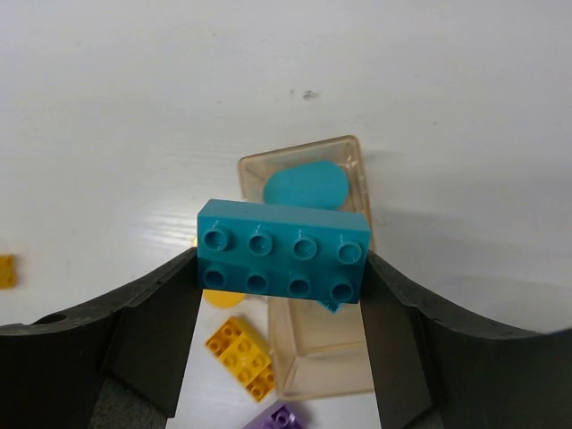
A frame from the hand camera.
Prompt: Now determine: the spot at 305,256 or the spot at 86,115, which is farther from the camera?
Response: The spot at 86,115

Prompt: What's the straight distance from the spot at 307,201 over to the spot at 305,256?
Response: 12.7 cm

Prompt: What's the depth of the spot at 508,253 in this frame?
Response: 26.4 cm

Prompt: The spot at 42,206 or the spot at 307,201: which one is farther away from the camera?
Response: The spot at 42,206

